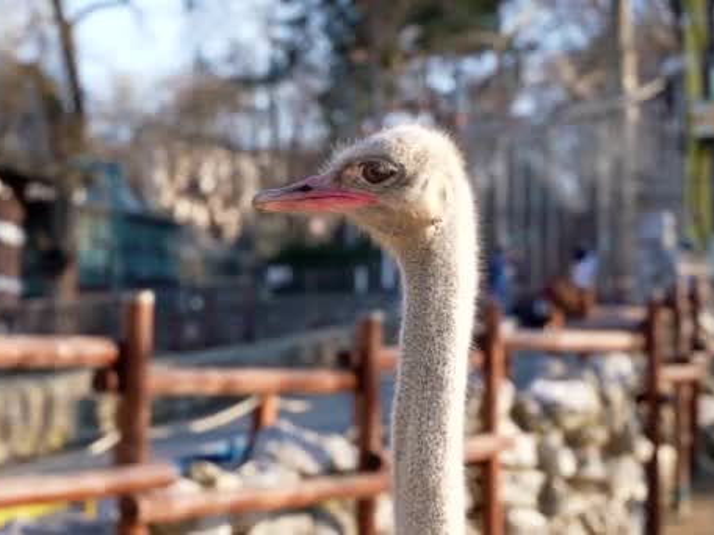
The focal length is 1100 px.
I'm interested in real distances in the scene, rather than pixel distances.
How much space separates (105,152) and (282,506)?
1642 centimetres

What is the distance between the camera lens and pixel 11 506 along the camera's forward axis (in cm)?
296

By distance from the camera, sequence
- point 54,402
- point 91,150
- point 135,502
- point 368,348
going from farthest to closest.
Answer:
1. point 91,150
2. point 54,402
3. point 368,348
4. point 135,502

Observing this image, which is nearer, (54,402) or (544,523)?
(544,523)

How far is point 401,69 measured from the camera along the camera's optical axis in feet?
51.7

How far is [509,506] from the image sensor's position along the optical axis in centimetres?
497

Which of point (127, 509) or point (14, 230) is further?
point (14, 230)

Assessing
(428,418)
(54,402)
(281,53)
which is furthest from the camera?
(281,53)

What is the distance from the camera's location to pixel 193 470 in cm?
398

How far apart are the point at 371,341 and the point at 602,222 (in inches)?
356

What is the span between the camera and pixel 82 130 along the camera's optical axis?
42.7 feet

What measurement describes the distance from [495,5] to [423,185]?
14838mm

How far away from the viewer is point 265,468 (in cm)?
413

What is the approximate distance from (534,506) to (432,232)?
11.2 ft

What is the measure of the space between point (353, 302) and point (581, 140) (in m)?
4.49

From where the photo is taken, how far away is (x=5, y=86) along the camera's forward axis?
12.3 m

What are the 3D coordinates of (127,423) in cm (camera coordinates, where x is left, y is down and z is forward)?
(68, 46, 329)

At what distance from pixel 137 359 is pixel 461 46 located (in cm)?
1249

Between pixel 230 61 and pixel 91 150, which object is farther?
pixel 230 61

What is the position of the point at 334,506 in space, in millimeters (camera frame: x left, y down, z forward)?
(89, 942, 4358)

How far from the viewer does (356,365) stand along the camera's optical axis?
399 cm

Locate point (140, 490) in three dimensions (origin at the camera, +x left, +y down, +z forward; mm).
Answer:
(627, 645, 3205)

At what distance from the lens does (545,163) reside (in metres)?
13.0
